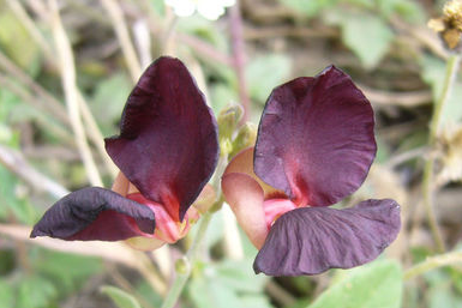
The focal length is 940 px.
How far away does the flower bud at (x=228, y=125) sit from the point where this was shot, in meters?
0.123 m.
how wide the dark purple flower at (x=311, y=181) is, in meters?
0.022 m.
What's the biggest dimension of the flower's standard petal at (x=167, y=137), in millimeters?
20 mm.
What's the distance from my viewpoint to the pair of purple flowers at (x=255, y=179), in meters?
0.122 m.
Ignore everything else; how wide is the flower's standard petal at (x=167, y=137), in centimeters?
1.4 cm.
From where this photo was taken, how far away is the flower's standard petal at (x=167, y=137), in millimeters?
120 mm.
